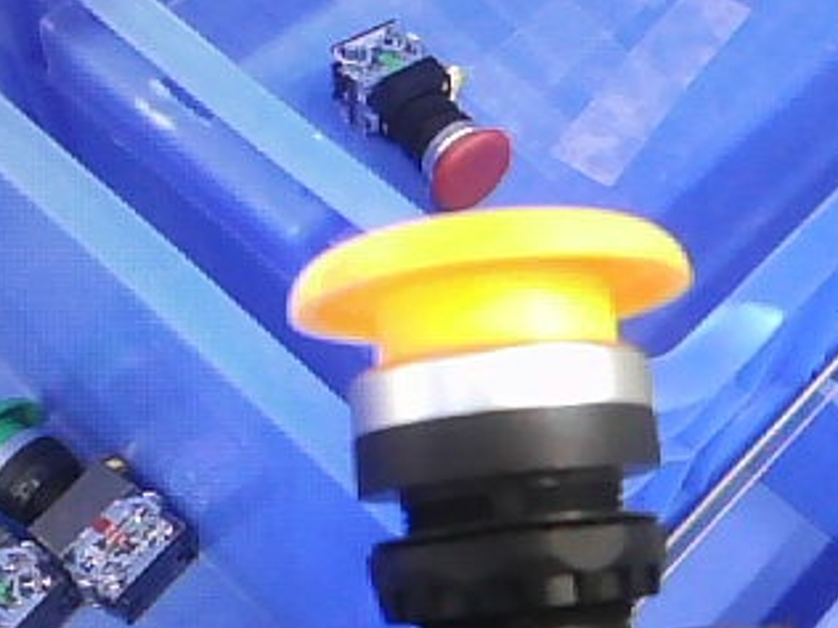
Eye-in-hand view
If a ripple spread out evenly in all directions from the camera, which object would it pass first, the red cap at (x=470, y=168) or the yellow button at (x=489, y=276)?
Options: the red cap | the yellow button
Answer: the yellow button
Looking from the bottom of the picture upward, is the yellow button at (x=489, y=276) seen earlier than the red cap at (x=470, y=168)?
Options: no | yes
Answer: yes
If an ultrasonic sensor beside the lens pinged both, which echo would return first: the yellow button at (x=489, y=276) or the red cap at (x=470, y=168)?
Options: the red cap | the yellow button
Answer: the yellow button
